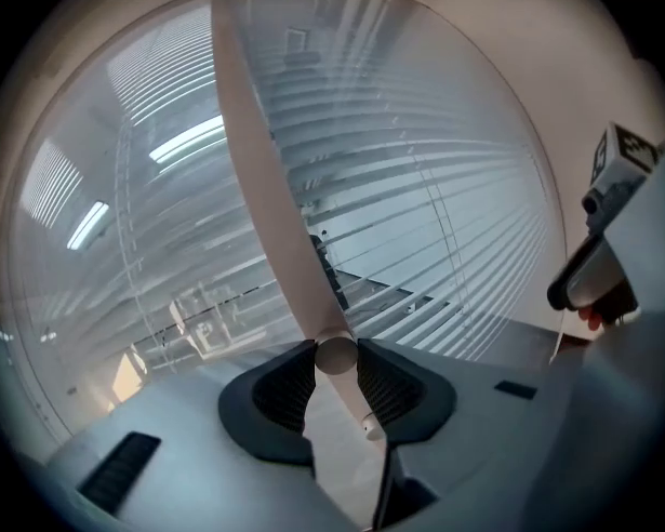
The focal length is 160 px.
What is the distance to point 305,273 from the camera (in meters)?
0.11

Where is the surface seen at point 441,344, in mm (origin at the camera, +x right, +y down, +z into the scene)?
(135, 98, 170)

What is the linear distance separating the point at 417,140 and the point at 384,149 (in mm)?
60

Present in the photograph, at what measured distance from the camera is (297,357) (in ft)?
0.26

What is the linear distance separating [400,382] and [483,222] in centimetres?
26.0

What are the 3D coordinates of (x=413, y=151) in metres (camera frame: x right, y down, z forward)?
(0.096, -0.135, 0.157)

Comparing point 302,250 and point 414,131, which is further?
point 414,131

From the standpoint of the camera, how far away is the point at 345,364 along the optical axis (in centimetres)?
9.7

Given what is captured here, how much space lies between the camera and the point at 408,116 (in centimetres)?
15.3

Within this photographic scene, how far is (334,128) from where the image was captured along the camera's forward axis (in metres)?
0.14

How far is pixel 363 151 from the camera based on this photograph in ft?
0.47

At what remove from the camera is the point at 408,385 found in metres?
0.06

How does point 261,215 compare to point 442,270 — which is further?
point 442,270

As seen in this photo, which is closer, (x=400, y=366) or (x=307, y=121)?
(x=400, y=366)

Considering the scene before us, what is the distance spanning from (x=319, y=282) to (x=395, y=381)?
71 mm

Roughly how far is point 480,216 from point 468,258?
2.88 inches

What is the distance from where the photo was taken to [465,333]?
180 millimetres

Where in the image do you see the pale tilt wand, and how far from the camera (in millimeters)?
(334, 356), 97 millimeters
